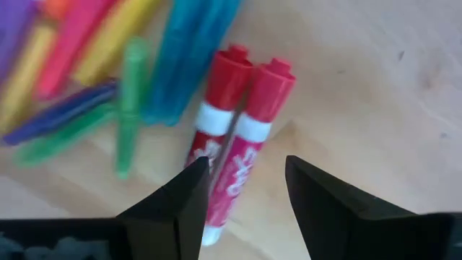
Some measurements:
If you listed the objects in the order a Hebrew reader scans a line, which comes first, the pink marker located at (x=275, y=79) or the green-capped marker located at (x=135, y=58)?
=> the pink marker
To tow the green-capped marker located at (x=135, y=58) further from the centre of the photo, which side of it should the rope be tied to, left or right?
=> left
